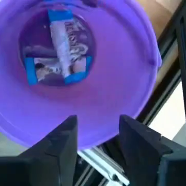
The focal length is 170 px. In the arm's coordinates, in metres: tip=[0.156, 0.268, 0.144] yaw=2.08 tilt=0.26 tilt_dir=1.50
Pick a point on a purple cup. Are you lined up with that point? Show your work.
Purple cup: pixel (123, 98)
Going straight down, the gripper lands at: (71, 58)
Gap right in the image ~ 0.046 m
Gap up in the image ~ -0.023 m
Image right, in the arm's axes = (cos(yaw), sin(yaw)) = (cos(2.08), sin(2.08)) = (-0.487, 0.873)
Image up, in the arm's axes = (-sin(yaw), cos(yaw)) = (-0.873, -0.487)
Move = gap right * image right + gap up * image up = 0.046 * (-0.487, 0.873) + (-0.023) * (-0.873, -0.487) = (-0.002, 0.051) m
Target = tip + move = (0.156, 0.268) + (-0.002, 0.051) = (0.154, 0.319) m
Distance to move = sqrt((-0.002)**2 + 0.051**2) = 0.051 m
Lined up (within 0.02 m)? 0.051 >= 0.02, so no
